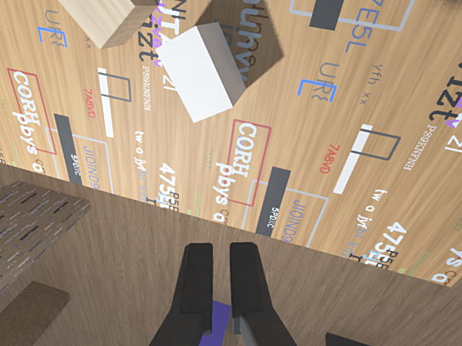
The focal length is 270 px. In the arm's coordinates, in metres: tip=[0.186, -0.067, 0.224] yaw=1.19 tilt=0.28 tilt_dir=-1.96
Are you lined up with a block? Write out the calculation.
Block: pixel (203, 71)
Where the gripper would land: (268, 120)
Offset right in the picture ~ -0.043 m
Offset up in the picture ~ 0.052 m
Picture right, in the arm's axes = (cos(yaw), sin(yaw)) = (cos(1.19), sin(1.19)) = (0.372, 0.928)
Picture up, in the arm's axes = (-sin(yaw), cos(yaw)) = (-0.928, 0.372)
Move = offset right * picture right + offset up * picture up = -0.043 * (0.372, 0.928) + 0.052 * (-0.928, 0.372) = (-0.064, -0.021) m
New position = tip + move = (0.186, -0.067) + (-0.064, -0.021) = (0.122, -0.088) m
Distance to move = sqrt((-0.064)**2 + (-0.021)**2) = 0.067 m
Lined up (within 0.02 m)? 0.067 >= 0.02, so no
